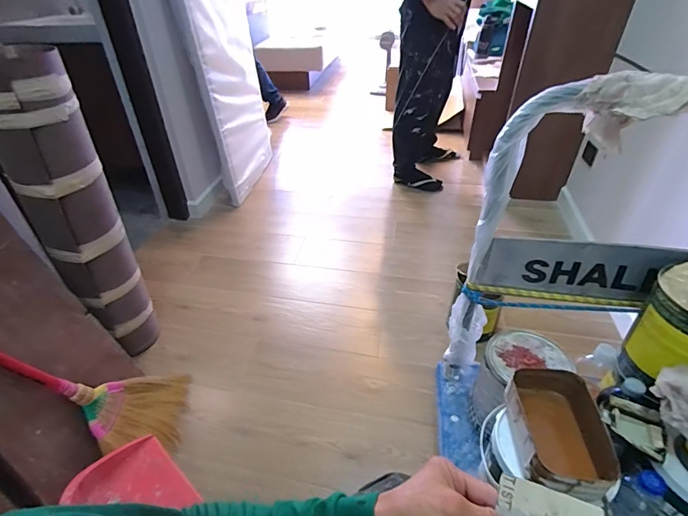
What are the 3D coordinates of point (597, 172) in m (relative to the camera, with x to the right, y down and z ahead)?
(0.912, -0.310, 1.462)

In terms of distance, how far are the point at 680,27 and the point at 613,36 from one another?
1.202 ft

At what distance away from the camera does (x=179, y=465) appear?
0.91 metres

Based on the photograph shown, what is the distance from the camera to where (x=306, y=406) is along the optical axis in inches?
42.71

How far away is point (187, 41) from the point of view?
1.36 meters

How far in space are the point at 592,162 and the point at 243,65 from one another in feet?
5.01

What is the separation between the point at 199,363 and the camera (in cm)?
114.8

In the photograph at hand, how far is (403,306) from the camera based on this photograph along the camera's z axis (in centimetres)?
140.5

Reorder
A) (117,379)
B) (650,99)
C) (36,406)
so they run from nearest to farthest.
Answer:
(650,99)
(36,406)
(117,379)

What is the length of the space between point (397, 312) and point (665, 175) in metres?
0.85

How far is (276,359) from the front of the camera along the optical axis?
46.23 inches

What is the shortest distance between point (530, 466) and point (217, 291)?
1.10 m

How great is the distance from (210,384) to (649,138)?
1434 mm

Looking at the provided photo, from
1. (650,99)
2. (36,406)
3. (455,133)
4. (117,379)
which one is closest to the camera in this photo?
(650,99)

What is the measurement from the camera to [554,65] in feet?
4.99

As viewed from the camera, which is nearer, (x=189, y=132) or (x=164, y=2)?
(x=164, y=2)

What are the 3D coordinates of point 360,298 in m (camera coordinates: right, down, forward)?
(0.054, 0.151, 1.429)

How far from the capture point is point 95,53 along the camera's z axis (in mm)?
1252

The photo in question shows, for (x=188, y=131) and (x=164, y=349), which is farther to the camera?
(x=188, y=131)

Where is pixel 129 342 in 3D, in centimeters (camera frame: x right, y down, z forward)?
(-62.5, 24.4, 108.9)

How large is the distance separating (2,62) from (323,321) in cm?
99.7

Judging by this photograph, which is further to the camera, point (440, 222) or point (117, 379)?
point (440, 222)

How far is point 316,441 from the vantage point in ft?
3.30
